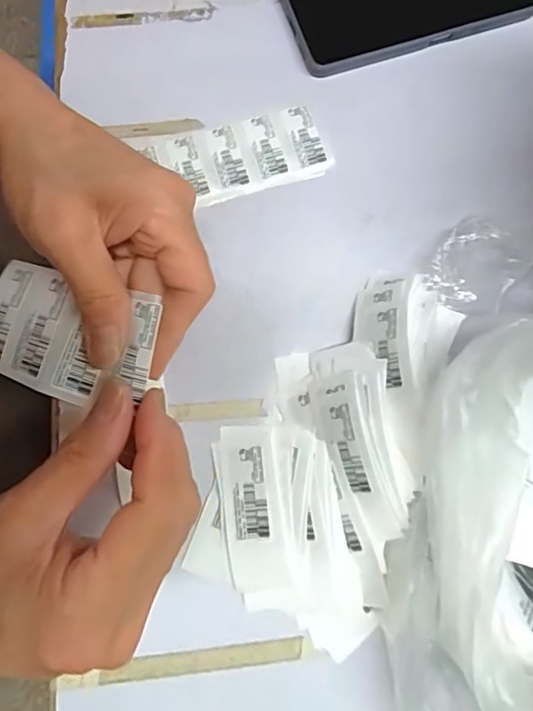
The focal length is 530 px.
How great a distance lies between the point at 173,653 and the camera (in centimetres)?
30.6

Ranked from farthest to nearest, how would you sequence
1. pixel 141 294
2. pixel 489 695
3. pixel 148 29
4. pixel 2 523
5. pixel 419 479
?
pixel 148 29 > pixel 419 479 > pixel 489 695 > pixel 141 294 > pixel 2 523

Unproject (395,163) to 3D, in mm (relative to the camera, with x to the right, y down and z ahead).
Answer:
(83, -126, 323)

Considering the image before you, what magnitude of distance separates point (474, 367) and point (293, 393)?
0.331 ft

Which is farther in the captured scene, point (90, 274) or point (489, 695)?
point (489, 695)

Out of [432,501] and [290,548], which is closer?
[432,501]

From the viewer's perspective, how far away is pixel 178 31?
12.65 inches

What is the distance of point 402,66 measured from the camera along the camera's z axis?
32.5cm

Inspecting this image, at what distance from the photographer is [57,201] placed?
7.47 inches

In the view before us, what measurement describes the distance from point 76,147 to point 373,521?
225 millimetres

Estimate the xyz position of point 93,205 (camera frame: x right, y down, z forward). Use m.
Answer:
(-0.067, -0.060, 0.194)

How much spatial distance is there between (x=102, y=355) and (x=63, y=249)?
4.6 cm

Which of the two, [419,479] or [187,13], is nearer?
[419,479]

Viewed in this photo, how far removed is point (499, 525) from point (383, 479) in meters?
0.055

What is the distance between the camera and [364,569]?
295 millimetres

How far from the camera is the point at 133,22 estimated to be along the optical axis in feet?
1.047

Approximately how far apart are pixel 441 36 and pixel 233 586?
13.81 inches

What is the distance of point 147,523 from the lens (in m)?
0.192

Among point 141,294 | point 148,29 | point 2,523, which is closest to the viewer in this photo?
point 2,523

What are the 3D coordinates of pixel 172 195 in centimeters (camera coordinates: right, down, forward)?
(-3.6, -6.3, 19.5)

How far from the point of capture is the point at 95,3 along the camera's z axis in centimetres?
31.7

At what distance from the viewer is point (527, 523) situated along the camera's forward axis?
274 millimetres

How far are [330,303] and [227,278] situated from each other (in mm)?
63
